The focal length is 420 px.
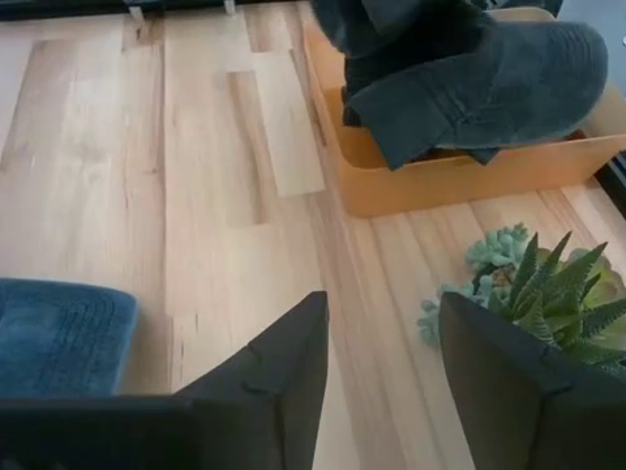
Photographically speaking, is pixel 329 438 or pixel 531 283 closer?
pixel 531 283

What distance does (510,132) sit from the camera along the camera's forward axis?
27.3 centimetres

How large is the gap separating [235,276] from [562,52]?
0.932ft

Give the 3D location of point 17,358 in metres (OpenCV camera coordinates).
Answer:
(-0.166, 0.070, 0.251)

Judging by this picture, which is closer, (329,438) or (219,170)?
(329,438)

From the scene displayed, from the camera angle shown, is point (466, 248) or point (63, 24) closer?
point (466, 248)

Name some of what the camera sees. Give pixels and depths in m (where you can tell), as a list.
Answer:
- orange plastic bin [481,170]
- small green succulent plant [547,294]: 0.190 m

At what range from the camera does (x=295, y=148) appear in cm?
39.7

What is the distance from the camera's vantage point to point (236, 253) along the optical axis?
1.094 feet

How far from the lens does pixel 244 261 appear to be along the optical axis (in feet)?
1.081

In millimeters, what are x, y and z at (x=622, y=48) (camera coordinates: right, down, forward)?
(1469, -883, 1881)

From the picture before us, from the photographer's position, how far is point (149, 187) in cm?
37.2

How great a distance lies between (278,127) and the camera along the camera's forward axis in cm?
41.2

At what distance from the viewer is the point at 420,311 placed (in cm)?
30.3

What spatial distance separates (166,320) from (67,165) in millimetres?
184

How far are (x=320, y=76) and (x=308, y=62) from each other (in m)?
0.034

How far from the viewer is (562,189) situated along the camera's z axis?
0.364m
